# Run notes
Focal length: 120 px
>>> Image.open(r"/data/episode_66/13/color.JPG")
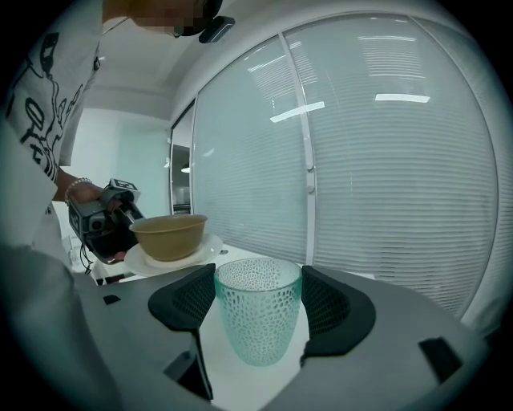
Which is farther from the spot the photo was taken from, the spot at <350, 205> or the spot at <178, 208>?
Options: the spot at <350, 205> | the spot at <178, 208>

the spot at <178, 208>

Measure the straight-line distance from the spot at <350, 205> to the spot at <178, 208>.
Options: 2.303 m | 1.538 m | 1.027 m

2.303 m

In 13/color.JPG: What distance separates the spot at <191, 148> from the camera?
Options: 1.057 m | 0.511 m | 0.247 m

1.057 m

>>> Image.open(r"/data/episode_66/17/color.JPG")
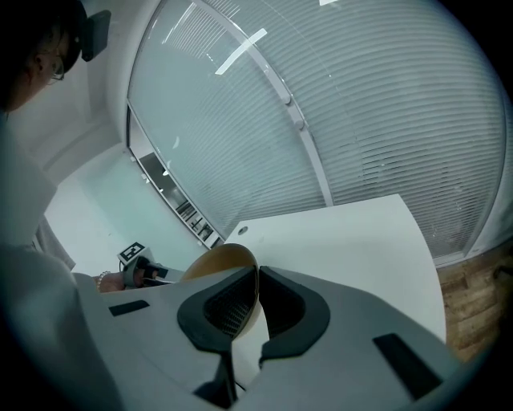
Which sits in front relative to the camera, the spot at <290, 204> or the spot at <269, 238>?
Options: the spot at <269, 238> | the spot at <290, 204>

the spot at <269, 238>

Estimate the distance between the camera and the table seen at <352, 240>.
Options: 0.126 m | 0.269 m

0.269 m

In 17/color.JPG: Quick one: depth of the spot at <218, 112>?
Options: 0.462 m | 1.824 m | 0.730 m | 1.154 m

0.462 m

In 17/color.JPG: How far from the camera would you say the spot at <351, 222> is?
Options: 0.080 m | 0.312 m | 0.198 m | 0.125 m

0.312 m

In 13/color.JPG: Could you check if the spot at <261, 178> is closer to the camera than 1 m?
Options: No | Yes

Yes

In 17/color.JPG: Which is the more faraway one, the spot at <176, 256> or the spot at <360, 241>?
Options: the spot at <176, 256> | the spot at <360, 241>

the spot at <176, 256>

